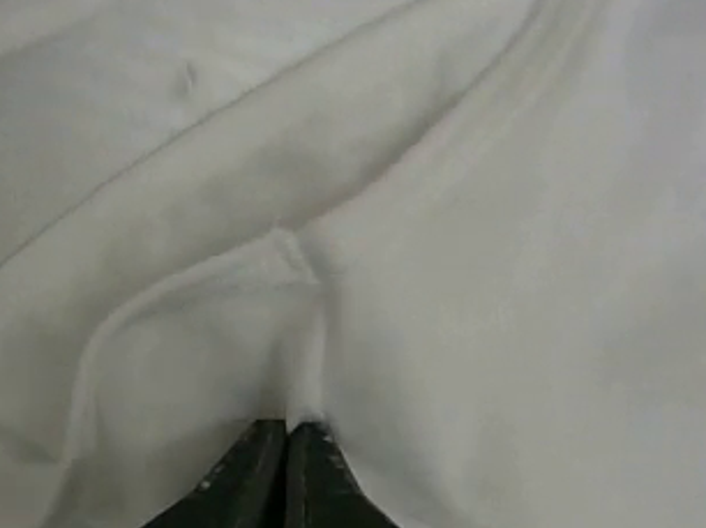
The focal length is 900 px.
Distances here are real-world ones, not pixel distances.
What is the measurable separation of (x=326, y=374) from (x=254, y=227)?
1.09 inches

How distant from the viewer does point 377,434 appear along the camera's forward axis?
0.514 ft

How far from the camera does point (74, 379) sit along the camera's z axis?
0.458 ft

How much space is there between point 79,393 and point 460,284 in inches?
2.70

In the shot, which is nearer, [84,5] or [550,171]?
[84,5]

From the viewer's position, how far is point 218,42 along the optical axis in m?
0.146

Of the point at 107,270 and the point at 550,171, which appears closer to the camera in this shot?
the point at 107,270

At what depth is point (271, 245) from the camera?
148 millimetres

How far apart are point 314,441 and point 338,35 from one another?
6.8 cm

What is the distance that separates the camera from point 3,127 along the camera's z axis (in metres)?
0.135

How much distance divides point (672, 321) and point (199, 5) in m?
0.110

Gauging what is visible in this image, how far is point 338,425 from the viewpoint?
154 mm

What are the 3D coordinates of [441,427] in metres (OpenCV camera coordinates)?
(0.016, 0.030, 0.162)

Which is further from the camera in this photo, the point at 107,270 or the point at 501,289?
the point at 501,289

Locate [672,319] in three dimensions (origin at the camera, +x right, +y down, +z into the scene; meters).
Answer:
(0.064, 0.011, 0.183)

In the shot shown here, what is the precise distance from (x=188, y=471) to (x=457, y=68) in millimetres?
83

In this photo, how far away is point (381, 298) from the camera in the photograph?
0.156 meters

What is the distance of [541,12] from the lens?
16.3 centimetres

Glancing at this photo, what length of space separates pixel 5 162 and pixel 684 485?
0.145 m

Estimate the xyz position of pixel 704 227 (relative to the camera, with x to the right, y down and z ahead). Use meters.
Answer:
(0.070, -0.007, 0.184)

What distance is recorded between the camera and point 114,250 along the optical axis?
14.1cm
